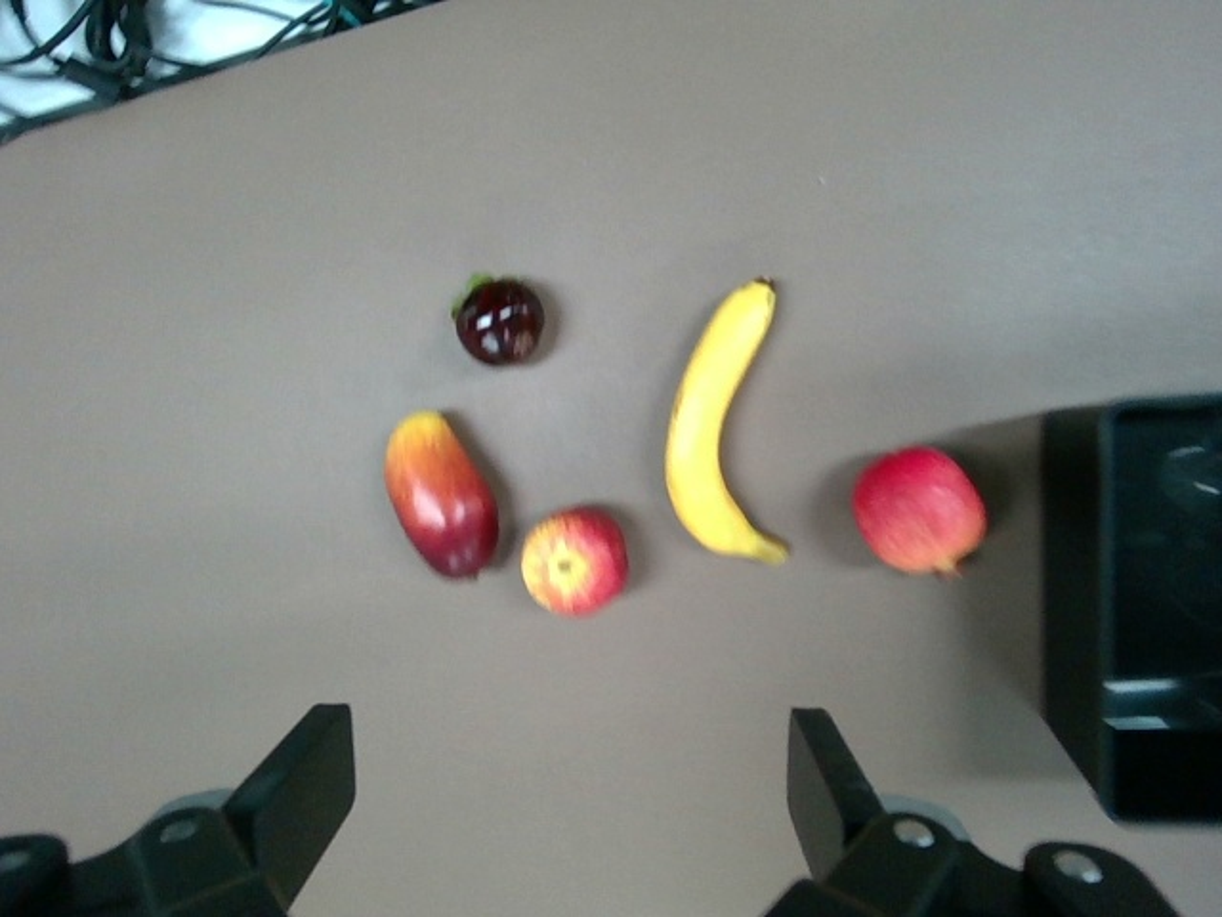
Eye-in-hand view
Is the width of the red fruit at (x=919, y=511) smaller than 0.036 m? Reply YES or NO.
NO

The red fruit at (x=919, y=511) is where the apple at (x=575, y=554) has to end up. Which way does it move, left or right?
right

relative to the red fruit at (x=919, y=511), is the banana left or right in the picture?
left

